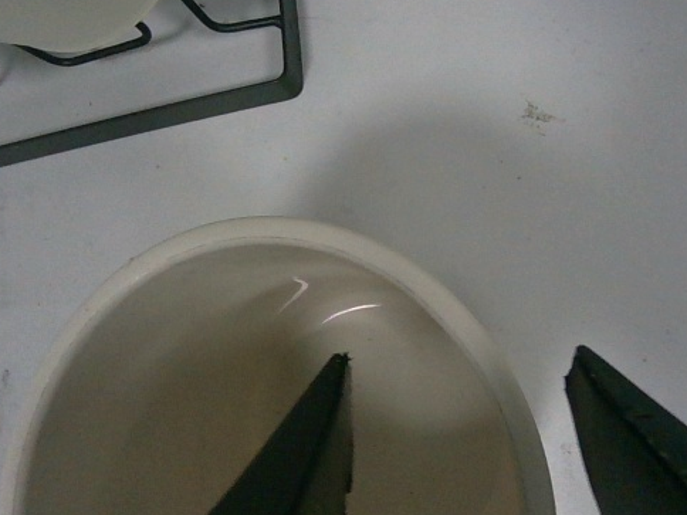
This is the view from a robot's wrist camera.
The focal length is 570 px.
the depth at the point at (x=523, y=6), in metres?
0.177 metres
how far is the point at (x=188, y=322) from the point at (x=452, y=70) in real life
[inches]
4.6 inches
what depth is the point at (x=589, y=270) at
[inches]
6.4 inches
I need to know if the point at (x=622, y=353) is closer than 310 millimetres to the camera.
yep
